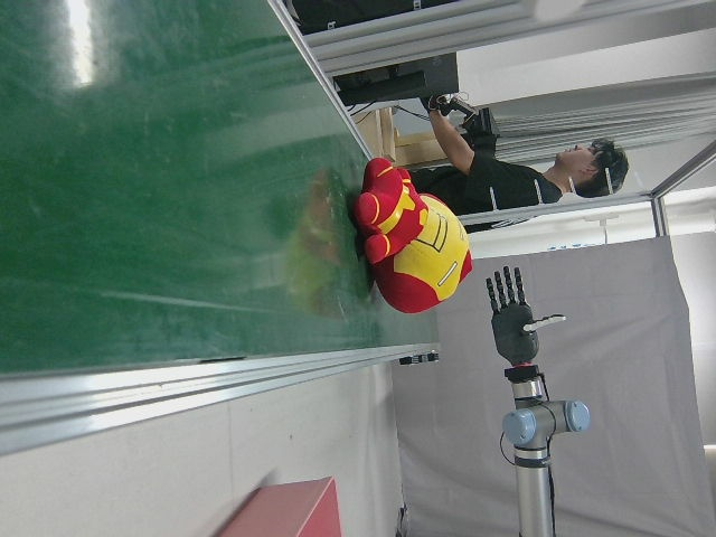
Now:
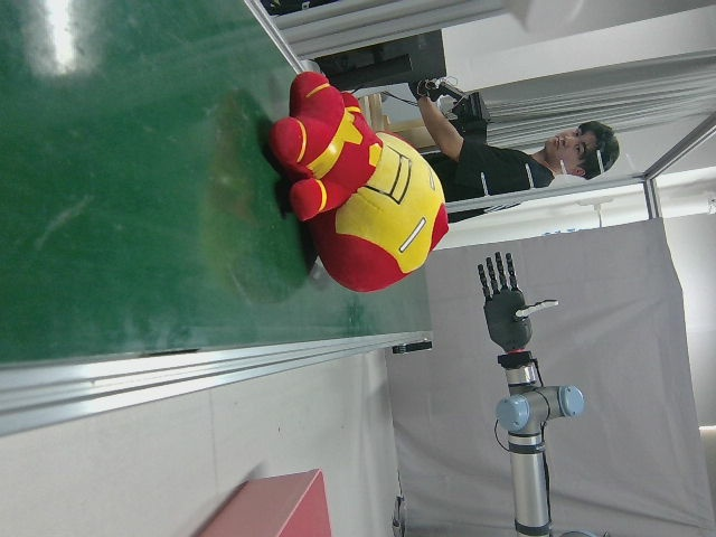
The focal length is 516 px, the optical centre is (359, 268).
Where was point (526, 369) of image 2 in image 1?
[532, 383]
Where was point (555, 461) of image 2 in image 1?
[560, 476]
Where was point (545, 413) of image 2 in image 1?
[551, 427]
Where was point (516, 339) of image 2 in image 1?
[523, 353]
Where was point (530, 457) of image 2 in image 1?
[536, 471]
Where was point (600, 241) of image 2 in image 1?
[607, 257]
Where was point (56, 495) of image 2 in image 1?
[87, 494]
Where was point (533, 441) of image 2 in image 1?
[538, 455]
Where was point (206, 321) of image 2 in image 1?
[250, 331]
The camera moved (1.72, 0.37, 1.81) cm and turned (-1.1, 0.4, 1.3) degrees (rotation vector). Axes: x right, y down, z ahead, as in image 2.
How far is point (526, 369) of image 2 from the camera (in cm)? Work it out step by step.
Same point in image 1: (532, 383)
Lens distortion: small
Corrected for the turn = (532, 383) rotated by (1.1, -0.4, -1.3) degrees = (530, 369)
Parallax in x = 530 - 526 = 4 px, too small to triangulate
Estimated depth ≈ 133.0 cm
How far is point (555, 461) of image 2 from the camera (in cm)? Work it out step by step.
Same point in image 1: (560, 476)
Lens distortion: small
Corrected for the turn = (560, 476) rotated by (1.1, -0.4, -1.3) degrees = (559, 460)
Parallax in x = 559 - 555 = 4 px, too small to triangulate
Estimated depth ≈ 163.1 cm
